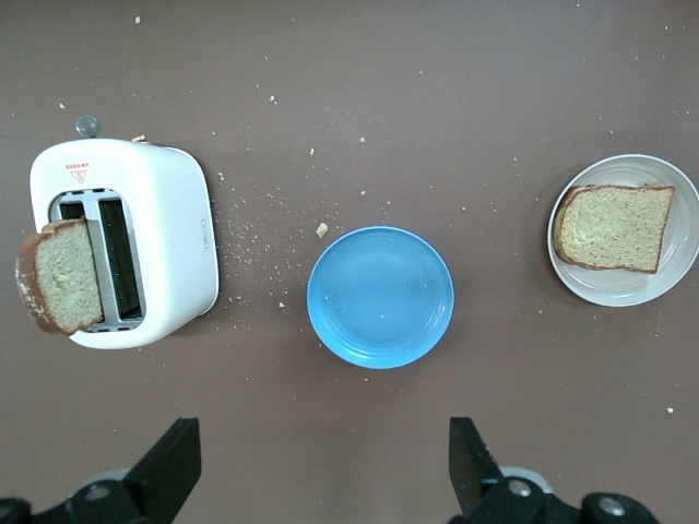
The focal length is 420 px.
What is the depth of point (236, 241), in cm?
59.2
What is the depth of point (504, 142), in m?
0.554
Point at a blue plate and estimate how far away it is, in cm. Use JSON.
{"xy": [379, 296], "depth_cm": 59.1}
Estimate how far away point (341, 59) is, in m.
0.545
